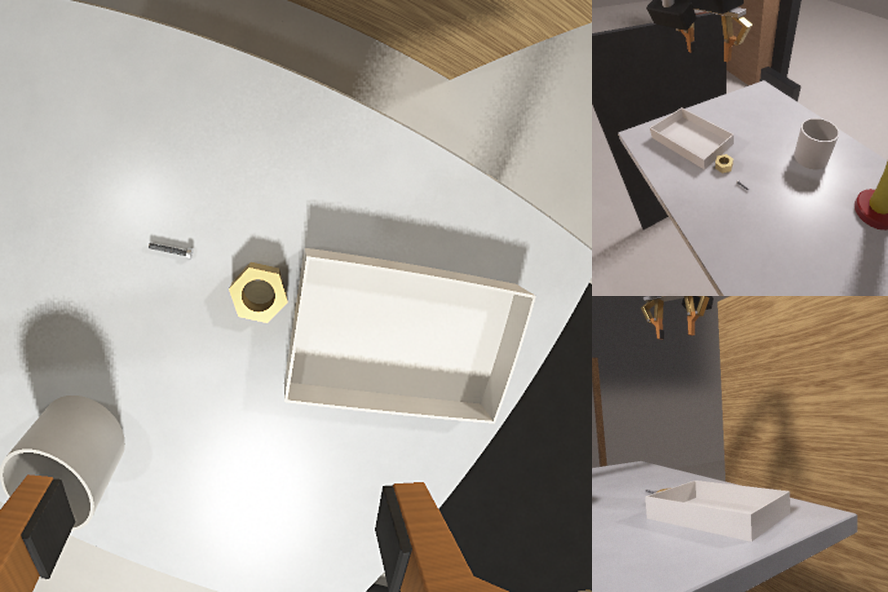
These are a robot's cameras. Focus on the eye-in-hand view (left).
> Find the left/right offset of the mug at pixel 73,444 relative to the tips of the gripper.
147 mm to the left
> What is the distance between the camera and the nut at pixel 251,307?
about 350 mm
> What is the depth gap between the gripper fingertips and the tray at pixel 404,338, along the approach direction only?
about 281 mm
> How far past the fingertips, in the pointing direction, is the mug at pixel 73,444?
about 221 mm
